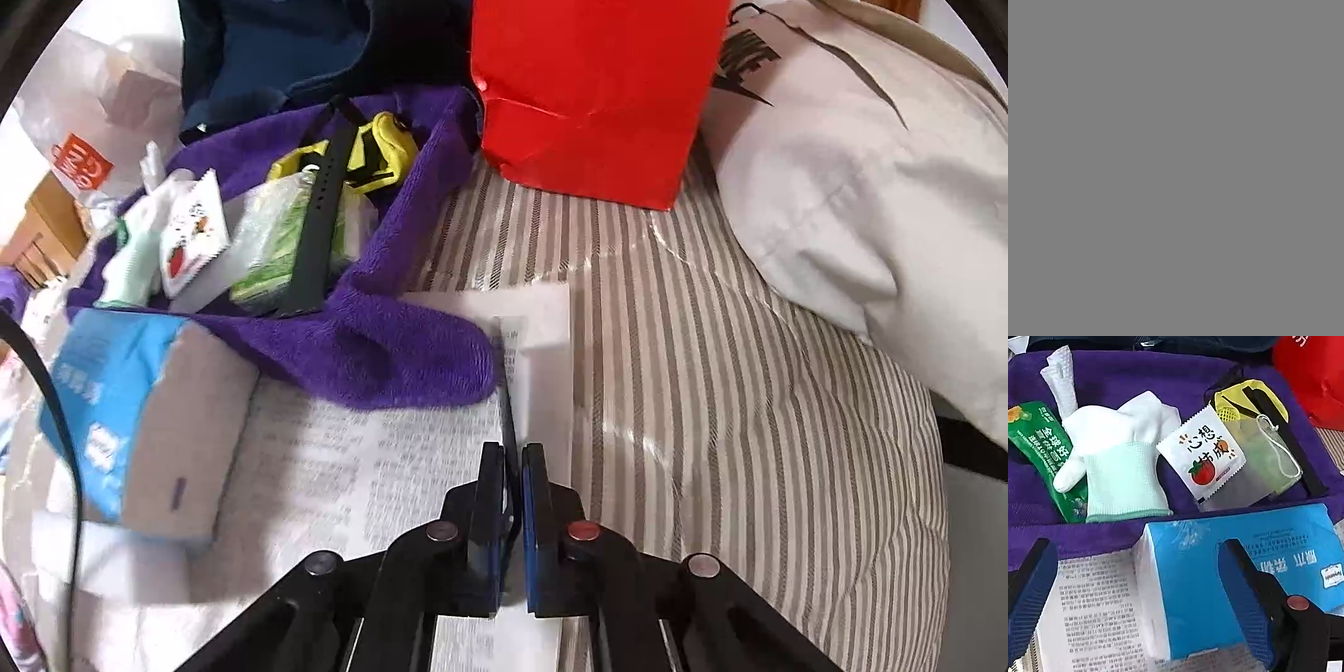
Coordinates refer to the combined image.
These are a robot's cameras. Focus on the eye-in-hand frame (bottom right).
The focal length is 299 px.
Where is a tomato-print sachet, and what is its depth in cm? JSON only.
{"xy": [1203, 454], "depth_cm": 24.8}
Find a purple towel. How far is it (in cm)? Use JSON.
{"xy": [1133, 371], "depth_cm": 32.8}
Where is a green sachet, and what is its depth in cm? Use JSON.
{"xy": [1041, 440], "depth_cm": 24.2}
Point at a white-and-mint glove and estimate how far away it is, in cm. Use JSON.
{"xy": [1118, 469], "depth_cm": 22.2}
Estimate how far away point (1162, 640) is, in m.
0.153
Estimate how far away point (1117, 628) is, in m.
0.193
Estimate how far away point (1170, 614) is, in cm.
15.1
